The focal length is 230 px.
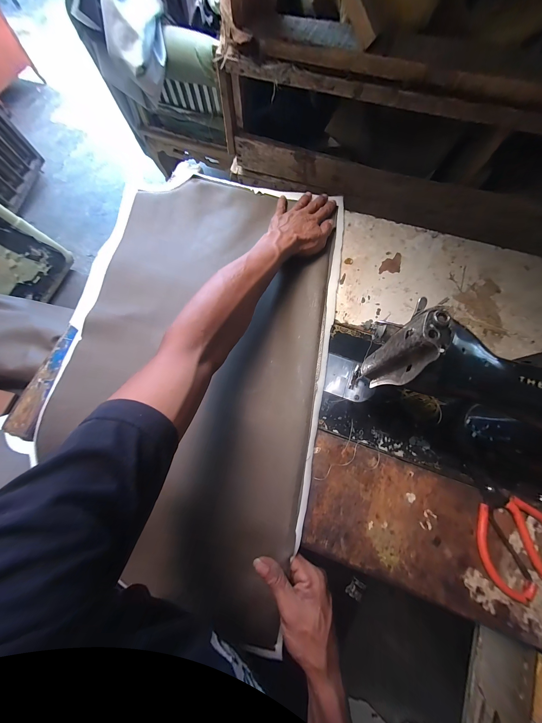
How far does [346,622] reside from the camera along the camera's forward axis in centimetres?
89.8

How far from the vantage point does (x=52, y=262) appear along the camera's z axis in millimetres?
1157

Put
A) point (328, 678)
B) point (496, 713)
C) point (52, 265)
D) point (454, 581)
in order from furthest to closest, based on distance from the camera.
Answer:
point (52, 265) → point (496, 713) → point (454, 581) → point (328, 678)

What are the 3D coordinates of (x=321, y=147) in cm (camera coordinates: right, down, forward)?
(11.6, -49.1, 53.1)

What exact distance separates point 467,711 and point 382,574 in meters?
0.340

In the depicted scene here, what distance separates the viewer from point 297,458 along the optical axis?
328 millimetres

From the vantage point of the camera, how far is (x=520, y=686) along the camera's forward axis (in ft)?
1.062

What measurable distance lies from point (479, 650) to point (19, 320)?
1487 mm

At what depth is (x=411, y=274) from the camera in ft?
1.385

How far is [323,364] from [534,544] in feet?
1.160

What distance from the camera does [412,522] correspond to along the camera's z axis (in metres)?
0.314

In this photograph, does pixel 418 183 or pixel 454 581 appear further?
pixel 418 183

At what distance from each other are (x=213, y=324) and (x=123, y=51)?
1.255 metres

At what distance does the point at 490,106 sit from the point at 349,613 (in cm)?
148.4

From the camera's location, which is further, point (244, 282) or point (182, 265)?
point (182, 265)

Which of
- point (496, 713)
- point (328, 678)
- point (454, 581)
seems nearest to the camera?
point (328, 678)

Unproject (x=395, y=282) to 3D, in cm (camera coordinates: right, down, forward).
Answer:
(22.5, -14.4, 42.0)

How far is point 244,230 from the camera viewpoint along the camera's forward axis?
17.49 inches

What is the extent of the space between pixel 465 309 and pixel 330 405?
290mm

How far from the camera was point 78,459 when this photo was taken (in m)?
0.162

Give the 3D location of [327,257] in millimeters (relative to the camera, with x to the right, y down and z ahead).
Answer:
(104, -192, 427)

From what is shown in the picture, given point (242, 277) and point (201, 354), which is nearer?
point (201, 354)

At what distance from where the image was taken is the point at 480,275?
0.418 m
